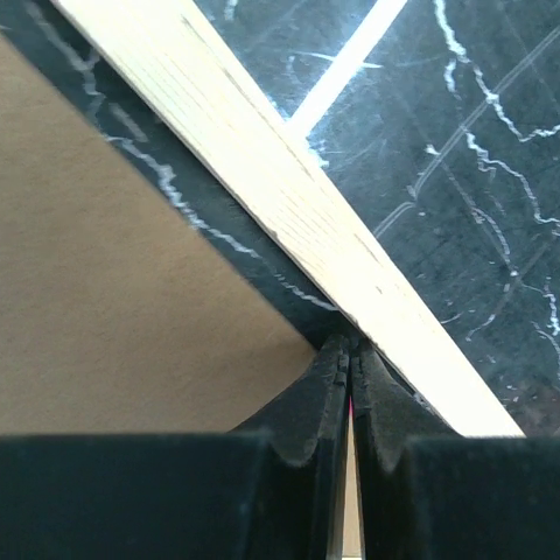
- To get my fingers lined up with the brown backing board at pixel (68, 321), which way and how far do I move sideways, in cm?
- Just about 6.2 centimeters left.
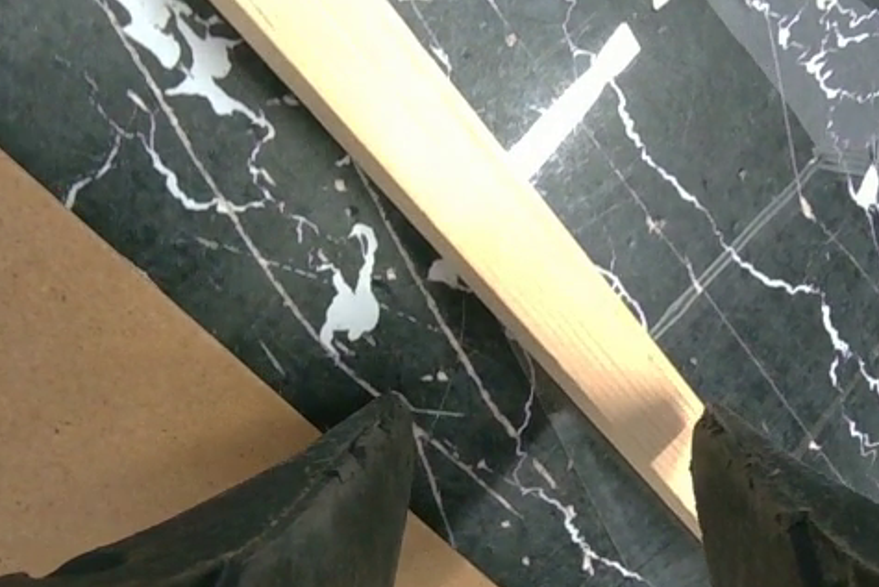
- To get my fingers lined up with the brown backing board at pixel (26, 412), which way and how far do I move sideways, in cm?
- Just about 7.9 centimeters left.
